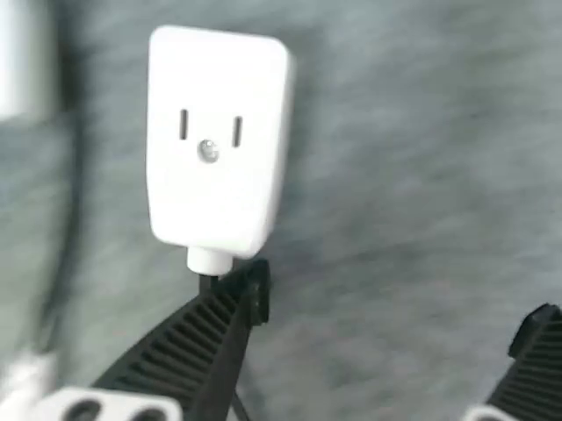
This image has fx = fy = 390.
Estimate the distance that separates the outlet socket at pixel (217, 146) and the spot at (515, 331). 11.4 cm.
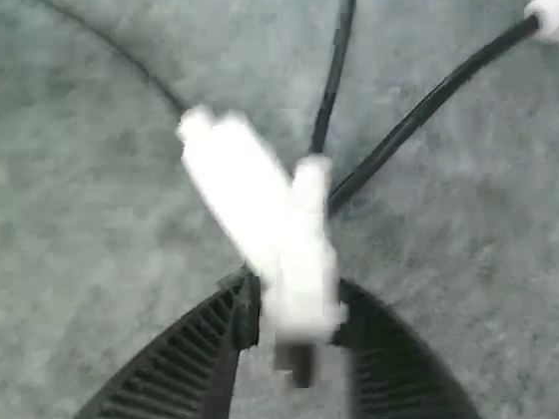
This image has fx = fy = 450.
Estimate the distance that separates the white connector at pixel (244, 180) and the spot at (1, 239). 8.0 cm.
